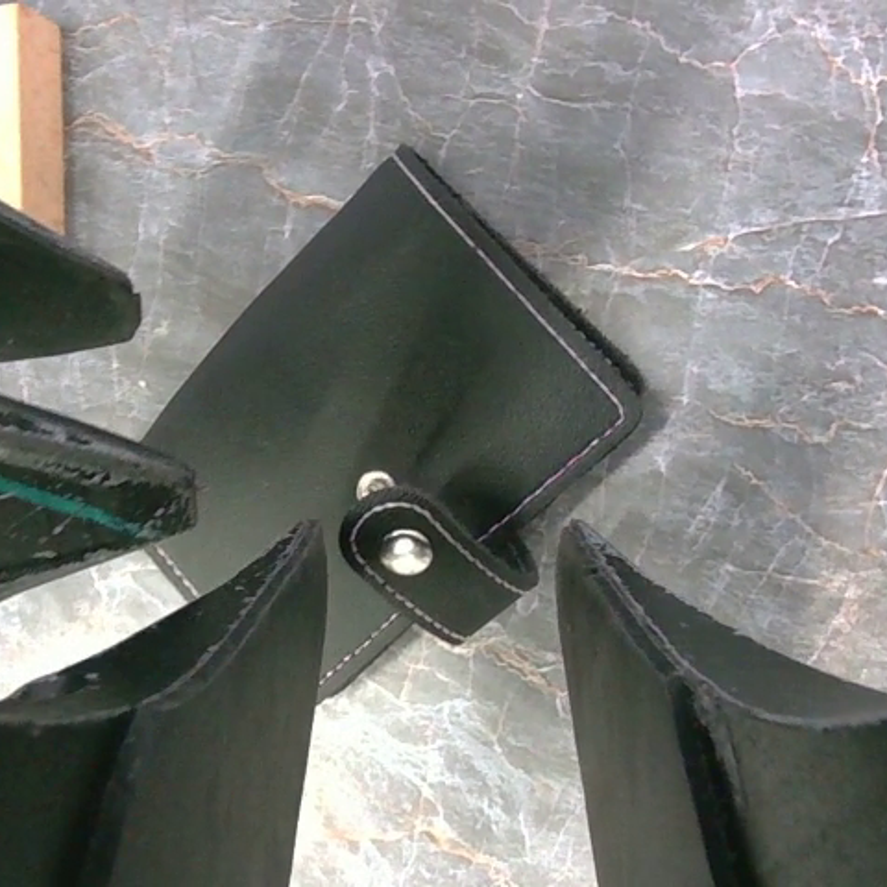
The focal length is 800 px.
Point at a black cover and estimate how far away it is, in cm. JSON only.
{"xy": [405, 364], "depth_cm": 16.5}
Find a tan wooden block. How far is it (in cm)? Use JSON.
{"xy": [10, 128], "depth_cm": 20.0}
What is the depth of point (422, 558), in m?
0.144
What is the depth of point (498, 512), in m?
0.159
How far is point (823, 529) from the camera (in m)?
0.151
